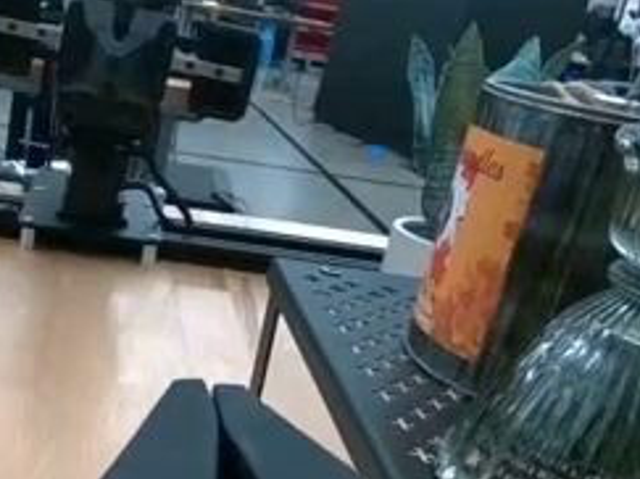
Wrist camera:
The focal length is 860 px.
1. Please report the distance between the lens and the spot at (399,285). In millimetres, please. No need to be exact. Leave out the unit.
369
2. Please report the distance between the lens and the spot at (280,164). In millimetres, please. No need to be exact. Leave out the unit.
4926
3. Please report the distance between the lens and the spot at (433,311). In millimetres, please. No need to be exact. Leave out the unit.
286
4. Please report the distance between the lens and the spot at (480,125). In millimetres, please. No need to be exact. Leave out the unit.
276
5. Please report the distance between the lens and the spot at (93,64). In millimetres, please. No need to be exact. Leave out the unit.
538
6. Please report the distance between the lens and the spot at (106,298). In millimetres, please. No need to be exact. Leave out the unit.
640
